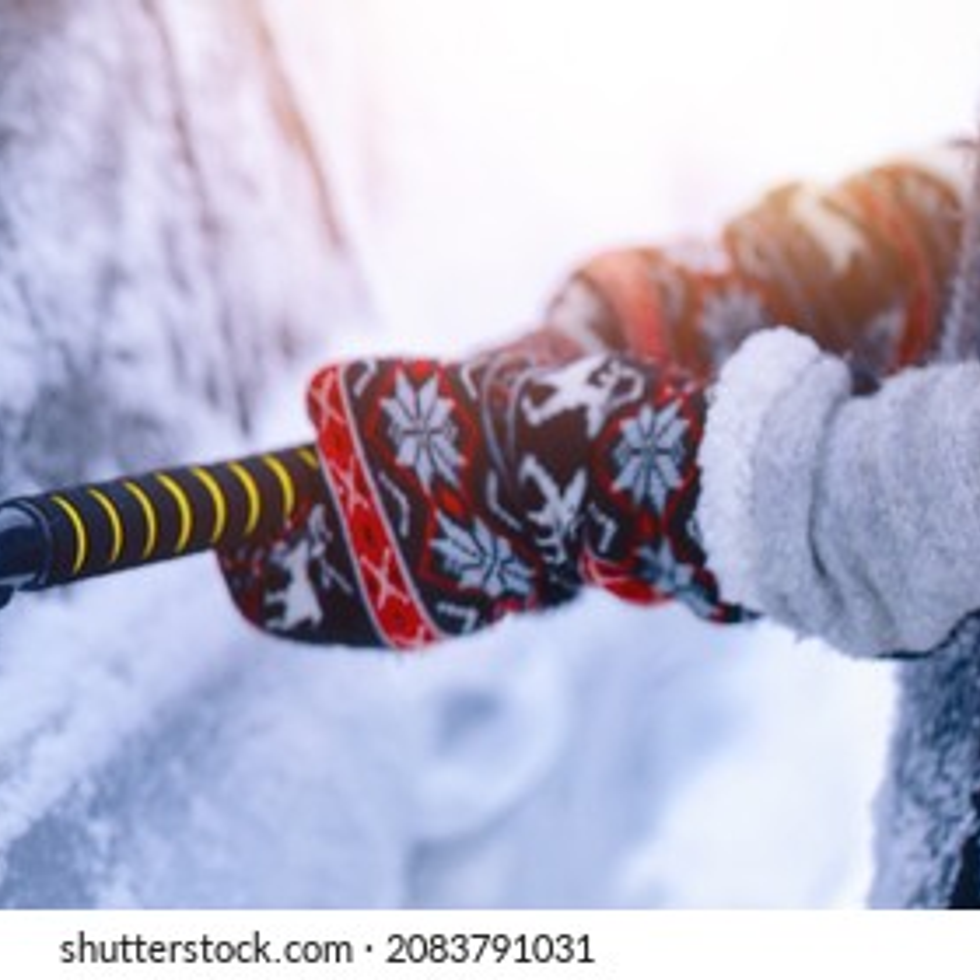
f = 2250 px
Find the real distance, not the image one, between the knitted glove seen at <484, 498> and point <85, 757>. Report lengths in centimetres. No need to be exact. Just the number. 18
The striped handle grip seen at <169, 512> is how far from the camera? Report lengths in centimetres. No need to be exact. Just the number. 81
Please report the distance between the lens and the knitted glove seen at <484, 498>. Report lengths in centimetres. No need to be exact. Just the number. 85
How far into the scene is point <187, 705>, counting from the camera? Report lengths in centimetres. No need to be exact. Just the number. 95
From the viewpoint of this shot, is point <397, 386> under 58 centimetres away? No
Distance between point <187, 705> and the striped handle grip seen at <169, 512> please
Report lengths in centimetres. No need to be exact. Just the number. 16
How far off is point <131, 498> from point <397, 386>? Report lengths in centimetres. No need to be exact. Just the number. 12
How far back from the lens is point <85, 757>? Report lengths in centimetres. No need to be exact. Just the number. 87
